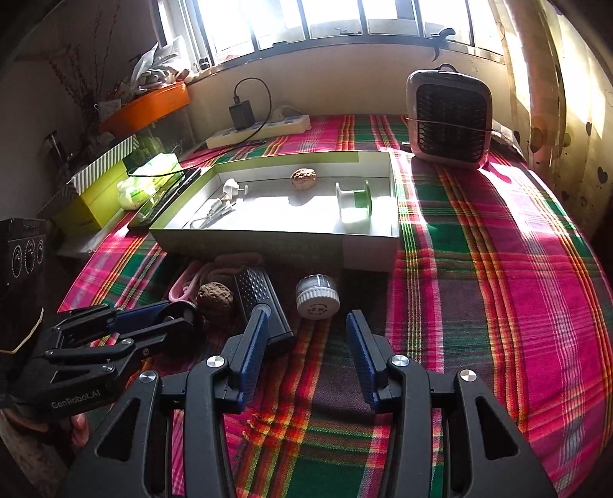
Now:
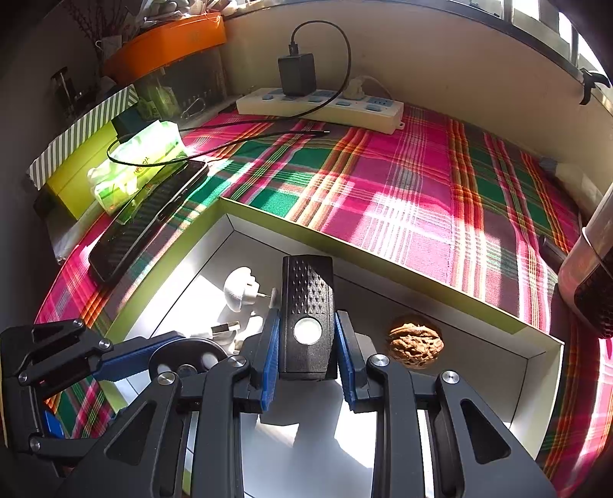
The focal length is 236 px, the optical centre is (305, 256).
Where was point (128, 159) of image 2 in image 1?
[147, 174]
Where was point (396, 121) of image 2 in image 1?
[305, 125]
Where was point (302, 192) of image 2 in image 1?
hidden
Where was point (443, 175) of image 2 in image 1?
[331, 140]
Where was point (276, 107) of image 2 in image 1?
[232, 137]
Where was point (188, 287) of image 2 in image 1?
[203, 204]
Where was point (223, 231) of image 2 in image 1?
[218, 181]
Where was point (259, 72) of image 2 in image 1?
[215, 121]
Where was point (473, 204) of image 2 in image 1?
[348, 144]
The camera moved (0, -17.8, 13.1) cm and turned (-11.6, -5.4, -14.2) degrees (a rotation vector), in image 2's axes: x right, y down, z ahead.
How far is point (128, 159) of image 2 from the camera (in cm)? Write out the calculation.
Match in image 1: (147, 174)
Lens distortion: too large to triangulate
Depth by eye ≈ 21.1 cm
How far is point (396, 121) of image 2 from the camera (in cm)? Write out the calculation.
Match in image 1: (305, 125)
Lens distortion: too large to triangulate
Depth by eye ≈ 24.5 cm
